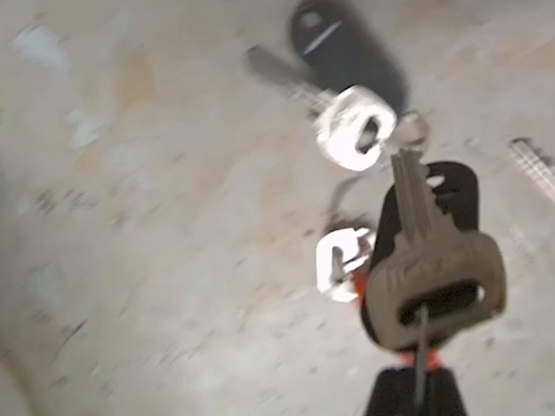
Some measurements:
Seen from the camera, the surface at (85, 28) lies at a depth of 8 inches.
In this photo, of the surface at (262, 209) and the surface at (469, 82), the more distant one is the surface at (262, 209).
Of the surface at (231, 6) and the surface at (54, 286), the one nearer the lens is the surface at (231, 6).
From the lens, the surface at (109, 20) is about 8 inches away.
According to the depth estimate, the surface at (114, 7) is 8 inches from the camera.
